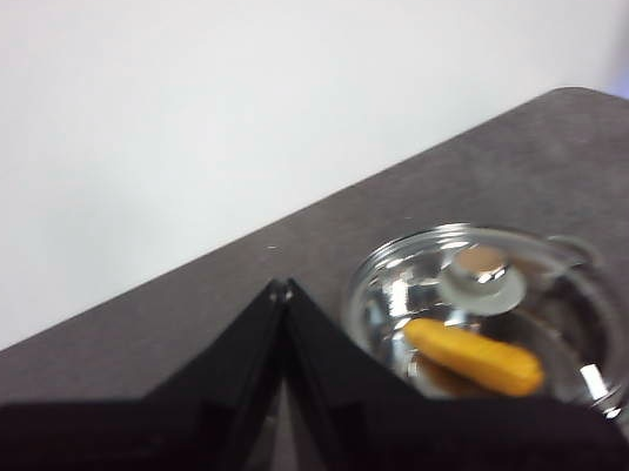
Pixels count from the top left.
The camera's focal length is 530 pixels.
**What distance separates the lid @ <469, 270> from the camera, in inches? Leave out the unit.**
18

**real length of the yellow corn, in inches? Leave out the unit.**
5

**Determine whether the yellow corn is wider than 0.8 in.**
Yes

